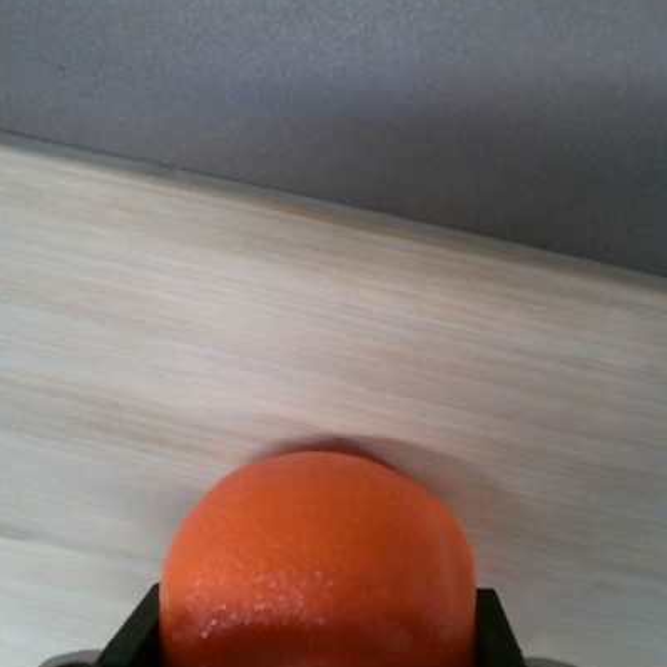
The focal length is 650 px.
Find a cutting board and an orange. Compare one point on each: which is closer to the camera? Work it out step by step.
Cutting board: at (86, 335), depth ≈ 15.5 cm
Orange: at (316, 594), depth ≈ 12.1 cm
Depths: 12.1 < 15.5
Answer: orange
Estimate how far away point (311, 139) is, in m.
0.141
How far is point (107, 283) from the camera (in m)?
0.149
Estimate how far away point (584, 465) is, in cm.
15.5
